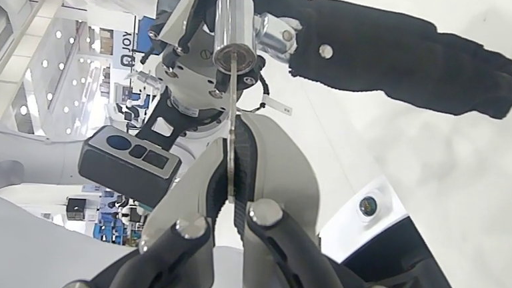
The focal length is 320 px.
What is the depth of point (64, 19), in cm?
578.9
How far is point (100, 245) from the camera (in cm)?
45.5
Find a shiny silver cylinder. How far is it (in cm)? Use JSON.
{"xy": [233, 23], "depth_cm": 15.3}
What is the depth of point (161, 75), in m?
0.27
